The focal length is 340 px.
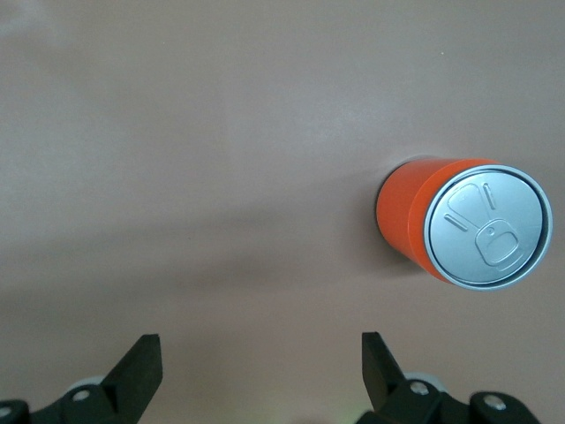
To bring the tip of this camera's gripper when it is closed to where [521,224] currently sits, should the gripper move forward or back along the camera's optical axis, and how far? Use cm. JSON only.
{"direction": "forward", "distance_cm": 26.8}

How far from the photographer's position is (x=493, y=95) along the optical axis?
601 millimetres

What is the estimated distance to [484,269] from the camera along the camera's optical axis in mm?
441

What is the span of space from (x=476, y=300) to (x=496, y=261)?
27.0 cm

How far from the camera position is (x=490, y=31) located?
1.915ft

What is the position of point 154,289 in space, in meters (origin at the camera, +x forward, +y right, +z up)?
(0.664, -0.253, -0.148)

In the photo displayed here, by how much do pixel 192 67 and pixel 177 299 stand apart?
0.432 meters

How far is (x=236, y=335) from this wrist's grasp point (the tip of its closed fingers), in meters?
0.553

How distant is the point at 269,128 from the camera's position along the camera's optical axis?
0.613 meters

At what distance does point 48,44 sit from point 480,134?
30.72 inches

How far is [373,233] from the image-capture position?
64.3 cm

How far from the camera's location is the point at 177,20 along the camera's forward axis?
0.584 m

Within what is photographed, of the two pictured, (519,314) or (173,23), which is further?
(519,314)

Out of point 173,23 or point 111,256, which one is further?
point 111,256

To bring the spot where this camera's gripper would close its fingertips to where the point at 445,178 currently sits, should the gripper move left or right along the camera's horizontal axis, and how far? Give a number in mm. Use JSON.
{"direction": "right", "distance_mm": 216}

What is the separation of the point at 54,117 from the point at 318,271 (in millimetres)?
560

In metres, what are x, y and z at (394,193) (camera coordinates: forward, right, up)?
(0.551, 0.177, 0.033)

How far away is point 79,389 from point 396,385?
0.374 feet

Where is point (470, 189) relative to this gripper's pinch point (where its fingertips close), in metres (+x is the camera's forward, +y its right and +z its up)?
(0.260, 0.243, 0.090)

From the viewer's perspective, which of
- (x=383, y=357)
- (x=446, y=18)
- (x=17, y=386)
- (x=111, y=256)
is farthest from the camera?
(x=17, y=386)

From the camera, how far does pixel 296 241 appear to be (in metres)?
0.647

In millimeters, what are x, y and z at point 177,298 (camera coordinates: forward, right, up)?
(667, -209, -166)

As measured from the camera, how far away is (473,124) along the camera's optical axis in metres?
0.609

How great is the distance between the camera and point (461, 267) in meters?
0.440

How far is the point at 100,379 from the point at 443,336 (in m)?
0.704

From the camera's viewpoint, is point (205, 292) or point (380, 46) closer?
point (380, 46)

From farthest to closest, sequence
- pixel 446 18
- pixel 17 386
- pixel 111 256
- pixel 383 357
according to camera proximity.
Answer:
1. pixel 17 386
2. pixel 111 256
3. pixel 446 18
4. pixel 383 357
